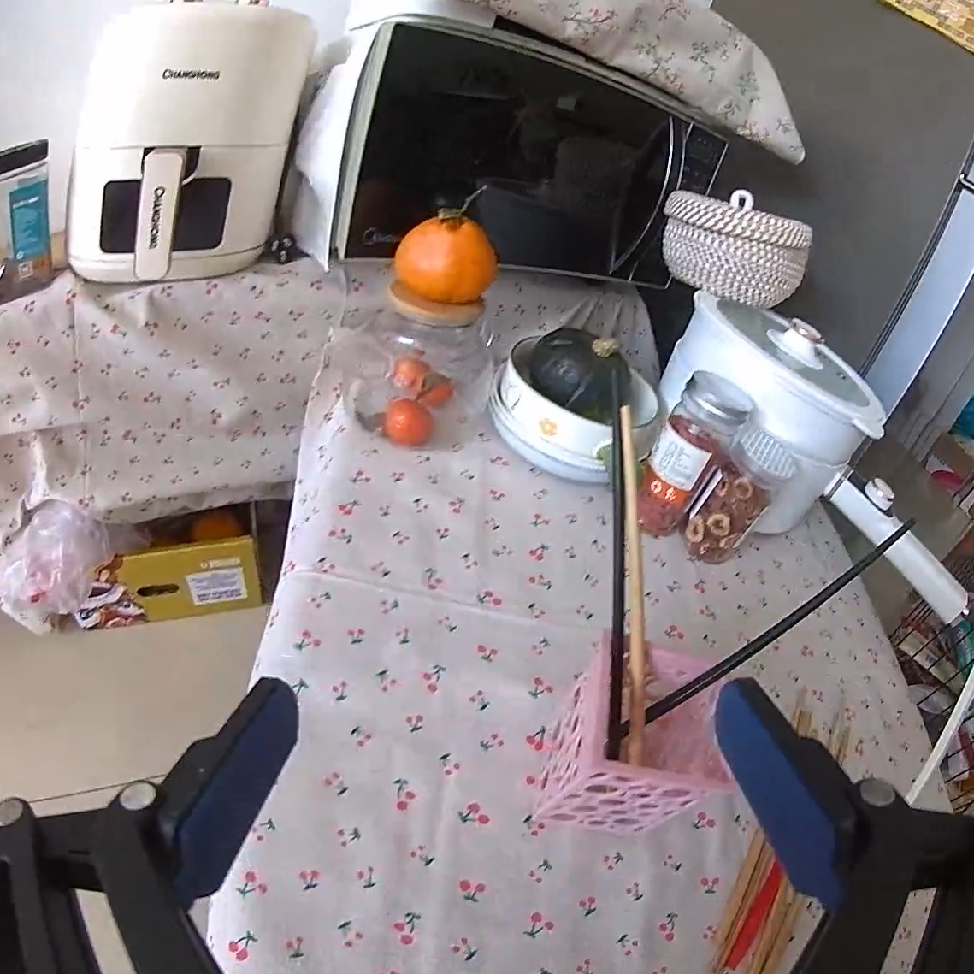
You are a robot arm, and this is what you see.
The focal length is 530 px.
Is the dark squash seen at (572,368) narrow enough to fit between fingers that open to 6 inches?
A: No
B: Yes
B
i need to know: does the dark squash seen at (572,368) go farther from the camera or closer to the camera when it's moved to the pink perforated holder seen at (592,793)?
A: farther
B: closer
B
